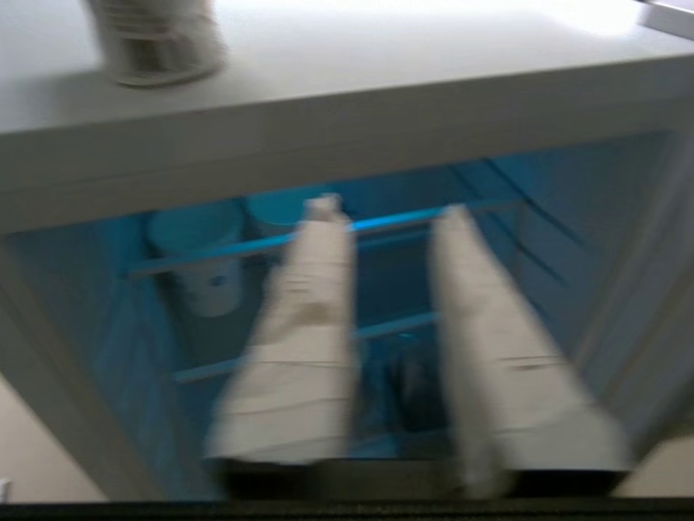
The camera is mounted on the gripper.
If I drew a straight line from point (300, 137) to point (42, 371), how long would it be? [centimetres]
16.3 cm.

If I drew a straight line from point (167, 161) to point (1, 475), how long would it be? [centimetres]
55.9 cm.

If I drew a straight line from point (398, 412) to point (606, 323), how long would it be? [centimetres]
21.0 cm.

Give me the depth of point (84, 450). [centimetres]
26.2 cm.

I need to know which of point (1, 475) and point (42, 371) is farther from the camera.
Point (1, 475).

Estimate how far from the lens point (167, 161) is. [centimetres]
16.5 cm.

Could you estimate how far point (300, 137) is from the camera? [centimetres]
17.2 cm.

